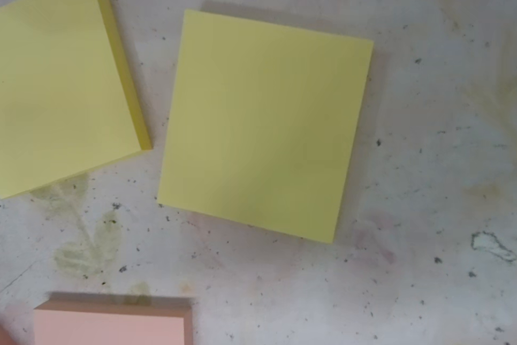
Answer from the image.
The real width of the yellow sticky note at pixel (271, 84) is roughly 0.077 m.
